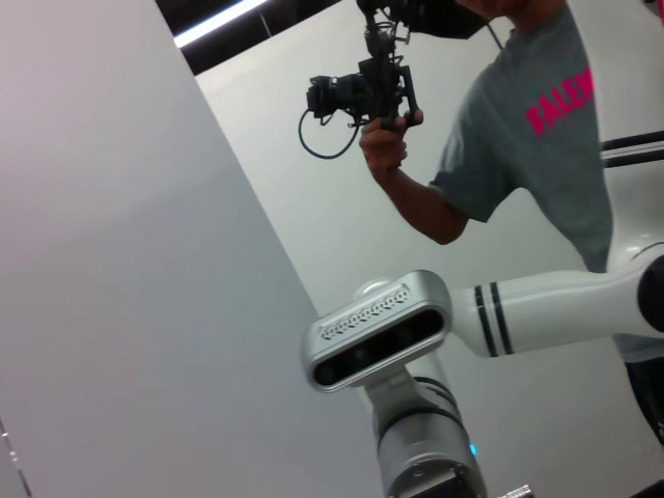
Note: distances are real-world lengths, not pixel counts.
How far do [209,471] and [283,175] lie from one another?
171.8 centimetres

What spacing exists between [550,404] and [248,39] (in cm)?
188.3

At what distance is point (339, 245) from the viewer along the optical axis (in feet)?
7.691

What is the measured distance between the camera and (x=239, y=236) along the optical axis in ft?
2.695

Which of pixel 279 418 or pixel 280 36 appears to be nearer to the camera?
pixel 279 418

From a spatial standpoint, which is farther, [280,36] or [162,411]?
[280,36]

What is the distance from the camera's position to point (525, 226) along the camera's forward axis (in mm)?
2419

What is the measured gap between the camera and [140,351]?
2.609 feet

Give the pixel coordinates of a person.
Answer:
(519, 134)

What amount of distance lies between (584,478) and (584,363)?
1.451 ft

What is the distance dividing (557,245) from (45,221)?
201.6cm

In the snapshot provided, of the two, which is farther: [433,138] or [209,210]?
[433,138]

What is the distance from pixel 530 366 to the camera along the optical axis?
2.550m

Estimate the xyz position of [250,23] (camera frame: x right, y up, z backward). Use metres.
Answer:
(-0.299, 0.920, -2.555)

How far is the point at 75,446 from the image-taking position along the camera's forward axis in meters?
0.774

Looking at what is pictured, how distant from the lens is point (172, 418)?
2.560ft

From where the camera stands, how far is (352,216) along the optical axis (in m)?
2.373

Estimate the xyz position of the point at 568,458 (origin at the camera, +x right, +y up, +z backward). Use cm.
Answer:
(94.8, -80.6, -249.3)
